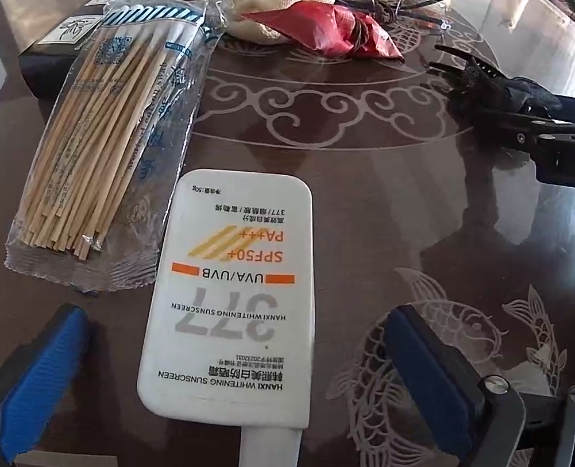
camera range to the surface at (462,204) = 6.2in
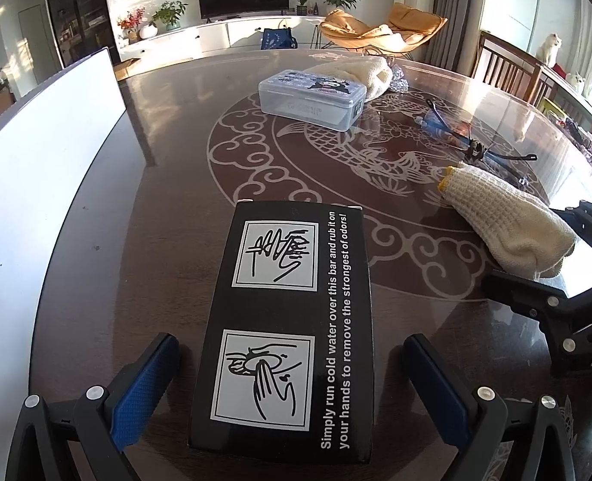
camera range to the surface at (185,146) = 8.3in
